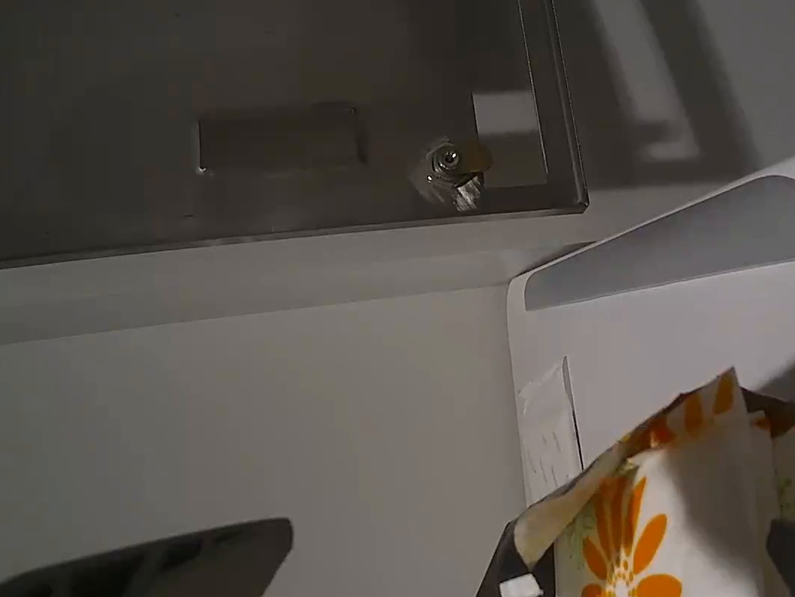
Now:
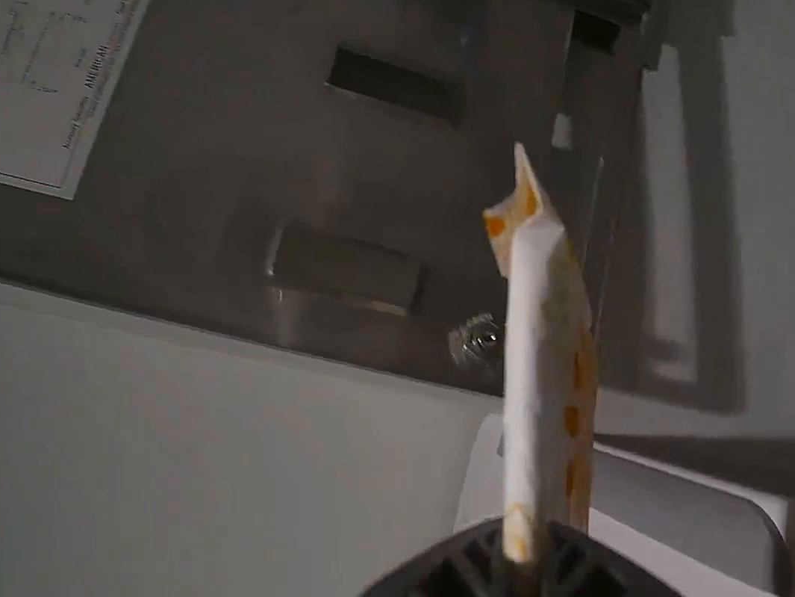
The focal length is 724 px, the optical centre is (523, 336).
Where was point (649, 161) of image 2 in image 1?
out of view
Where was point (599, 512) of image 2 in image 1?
[626, 296]
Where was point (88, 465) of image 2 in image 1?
[139, 469]
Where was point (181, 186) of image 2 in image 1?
[82, 118]
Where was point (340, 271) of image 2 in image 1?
[270, 144]
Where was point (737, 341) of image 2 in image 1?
[729, 99]
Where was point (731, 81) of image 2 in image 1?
out of view
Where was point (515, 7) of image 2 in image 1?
out of view
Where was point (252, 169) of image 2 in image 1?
[147, 75]
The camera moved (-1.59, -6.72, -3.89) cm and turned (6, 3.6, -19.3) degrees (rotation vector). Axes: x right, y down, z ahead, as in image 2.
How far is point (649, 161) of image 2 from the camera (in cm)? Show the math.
Same point in image 1: out of view, so can't triangulate
Depth ≈ 55.5 cm
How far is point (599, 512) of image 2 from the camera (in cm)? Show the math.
Same point in image 1: (626, 296)
Lens distortion: small
With the camera's turn undone = (626, 296) rotated by (-6, -3.6, 19.3) degrees = (576, 399)
Disparity in y = 399 - 512 = -113 px
Pixels from centre = 399 - 336 = 63 px
Depth = (focal length × move down - pixels from centre × move ahead) / disparity = (724 × (-6.72) - 63 × (-3.89)) / (-113) = (-4865.28 - (-245.07)) / (-113) = -4620.21 / (-113) = 40.9 cm
